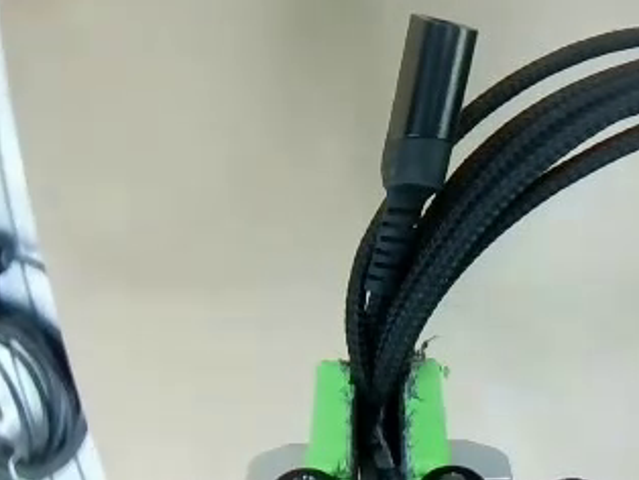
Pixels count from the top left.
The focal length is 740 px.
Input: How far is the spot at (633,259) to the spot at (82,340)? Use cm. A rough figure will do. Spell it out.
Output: twenty-six centimetres
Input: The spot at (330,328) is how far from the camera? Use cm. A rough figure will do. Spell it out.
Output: thirty-two centimetres
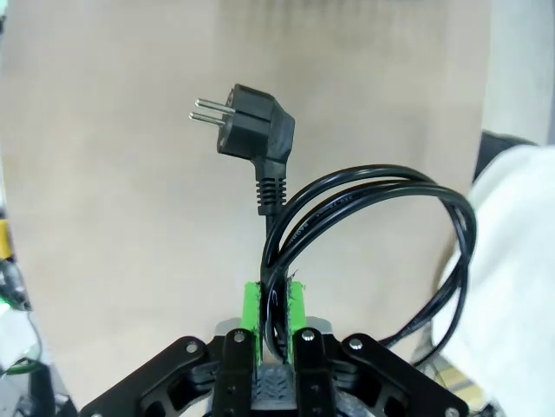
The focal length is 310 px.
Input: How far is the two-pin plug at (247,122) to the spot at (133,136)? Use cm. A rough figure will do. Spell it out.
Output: twenty-three centimetres
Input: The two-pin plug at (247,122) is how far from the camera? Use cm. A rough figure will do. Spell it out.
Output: twelve centimetres
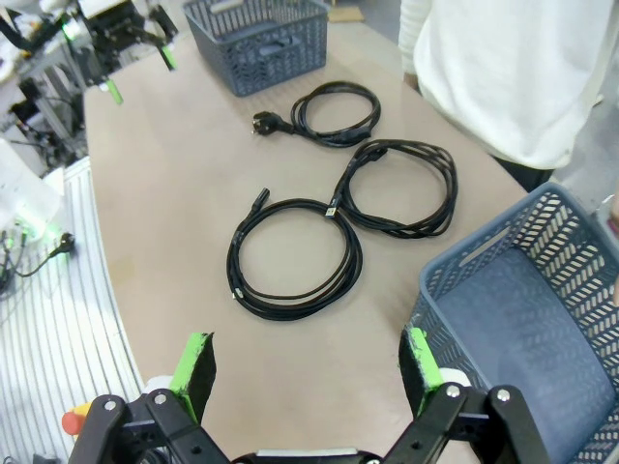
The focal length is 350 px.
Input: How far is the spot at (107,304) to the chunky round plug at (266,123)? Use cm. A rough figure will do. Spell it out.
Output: forty-four centimetres
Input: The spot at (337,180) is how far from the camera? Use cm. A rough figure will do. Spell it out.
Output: fifty centimetres
